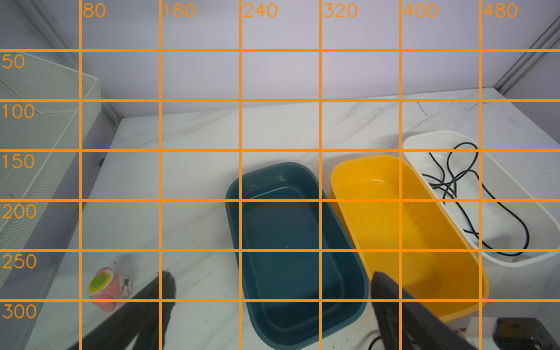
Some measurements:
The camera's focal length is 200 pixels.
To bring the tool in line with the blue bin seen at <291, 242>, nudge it right.
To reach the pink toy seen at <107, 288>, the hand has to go left.
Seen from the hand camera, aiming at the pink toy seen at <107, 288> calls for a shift down.
